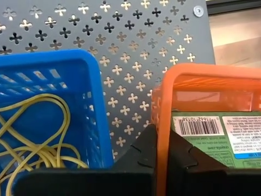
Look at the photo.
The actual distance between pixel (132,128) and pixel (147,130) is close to 4.8 cm.
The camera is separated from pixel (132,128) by 14.1 cm.
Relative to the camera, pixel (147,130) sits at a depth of 9.4 cm.
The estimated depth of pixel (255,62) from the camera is 32.1 cm.
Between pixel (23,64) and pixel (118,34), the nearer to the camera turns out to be pixel (23,64).
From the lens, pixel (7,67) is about 7.1 cm away.
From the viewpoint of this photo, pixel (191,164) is 5.9 cm away.
